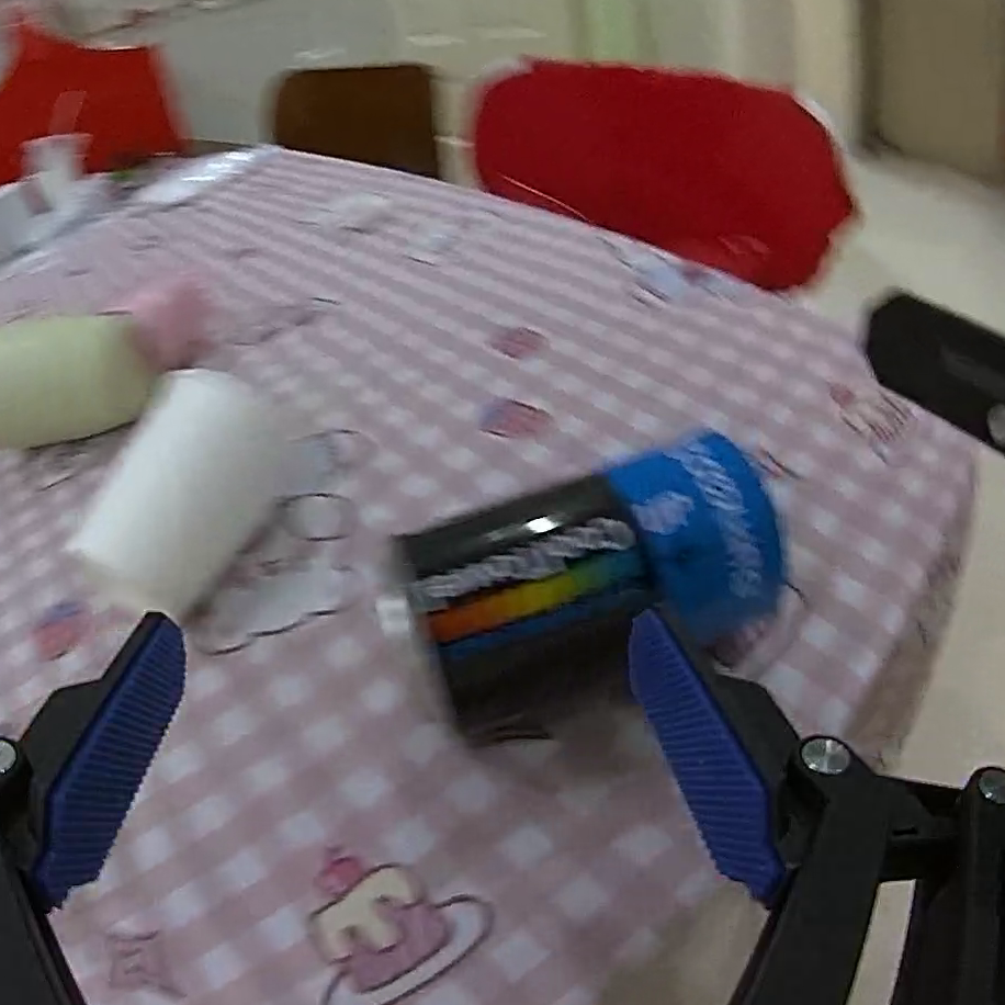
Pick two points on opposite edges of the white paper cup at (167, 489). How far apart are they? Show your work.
Physical span ≈ 6.2 cm
Edges: (117, 458), (249, 539)
Apparent span = √((249 - 117)² + (539 - 458)²) = 155 px
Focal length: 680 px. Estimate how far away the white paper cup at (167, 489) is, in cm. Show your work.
Depth = focal length × physical span / apparent span = 680 × 6.2 / 155 = 27.2 cm
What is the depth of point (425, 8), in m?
2.101
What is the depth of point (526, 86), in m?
0.679
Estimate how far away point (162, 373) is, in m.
0.397
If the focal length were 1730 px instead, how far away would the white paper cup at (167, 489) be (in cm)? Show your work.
Depth = focal length × physical span / apparent span = 1730 × 6.2 / 155 = 69.2 cm
